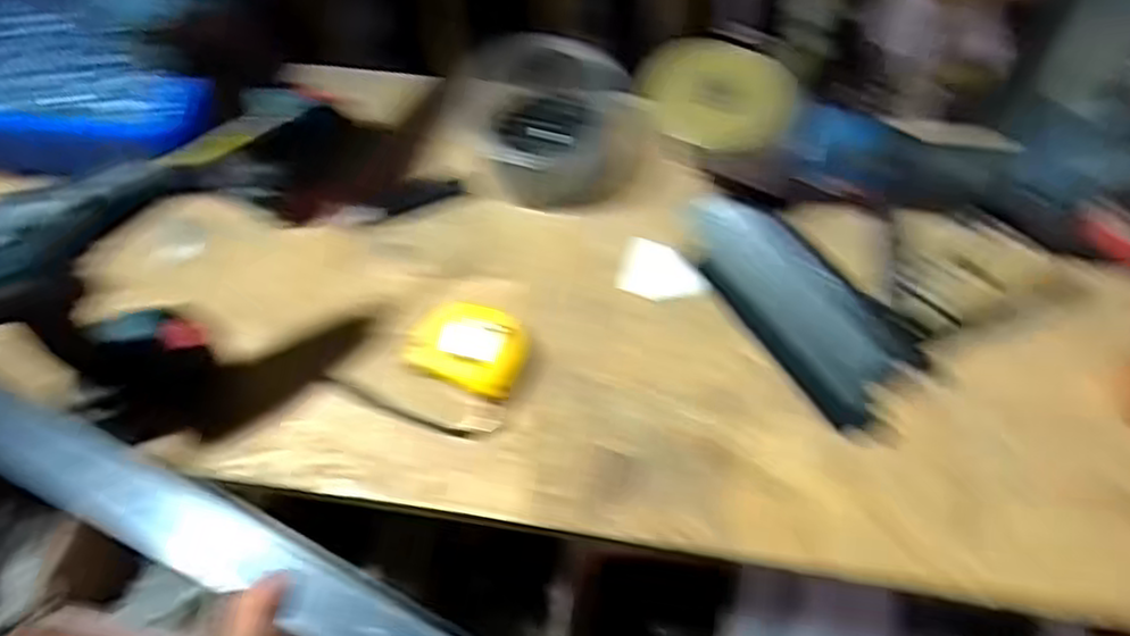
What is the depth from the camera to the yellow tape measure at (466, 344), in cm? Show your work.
Opposite edges: (412, 330), (519, 376)
Actual size across the view ≈ 8.6 cm
Size in the image = √((519 - 412)² + (376 - 330)²) = 116 px
Focal length ≈ 800 px
Distance = focal length · actual size / size in the image = 800 · 8.6 / 116 = 59.3 cm
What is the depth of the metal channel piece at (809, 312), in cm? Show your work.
Opposite edges: (698, 199), (874, 385)
Actual size across the view ≈ 19.2 cm
Size in the image = √((874 - 698)² + (385 - 199)²) = 256 px
Distance = focal length · actual size / size in the image = 800 · 19.2 / 256 = 60.0 cm
